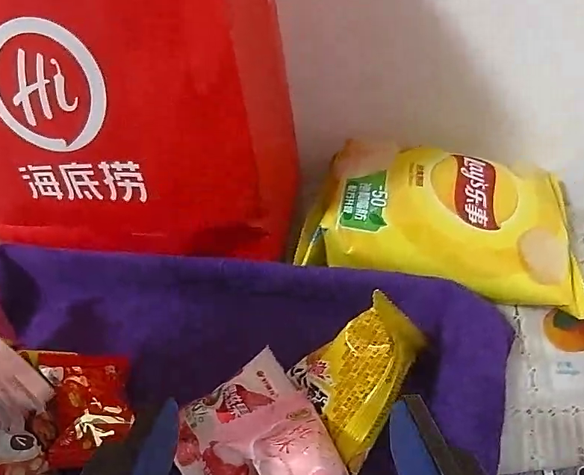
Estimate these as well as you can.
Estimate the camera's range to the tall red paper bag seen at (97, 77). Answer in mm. 199mm
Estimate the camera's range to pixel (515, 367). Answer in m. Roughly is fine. 0.24m
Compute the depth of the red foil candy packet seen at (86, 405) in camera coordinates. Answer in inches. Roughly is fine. 8in
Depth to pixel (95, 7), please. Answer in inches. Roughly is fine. 7in
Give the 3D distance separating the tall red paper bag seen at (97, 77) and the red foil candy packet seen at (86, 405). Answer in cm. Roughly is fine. 16cm
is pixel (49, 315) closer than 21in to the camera Yes
